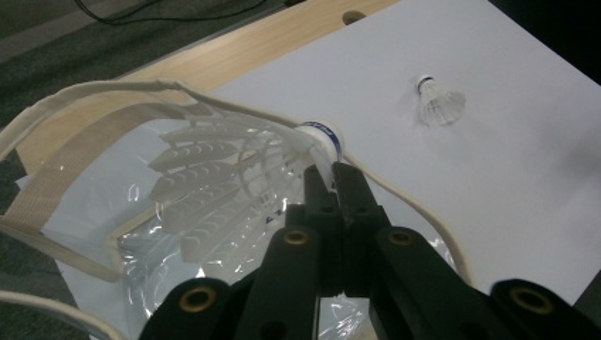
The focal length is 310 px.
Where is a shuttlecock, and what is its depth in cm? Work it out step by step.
Pixel: (442, 102)
Edges: (441, 85), (441, 125)
Apparent size = 125 − 85 = 40 px
Real size ≈ 6.1 cm
Distance = focal length × real size / apparent size = 310 × 6.1 / 40 = 47.3 cm
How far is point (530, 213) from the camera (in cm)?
41.2
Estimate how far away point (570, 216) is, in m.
0.417
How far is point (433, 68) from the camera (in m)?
0.501
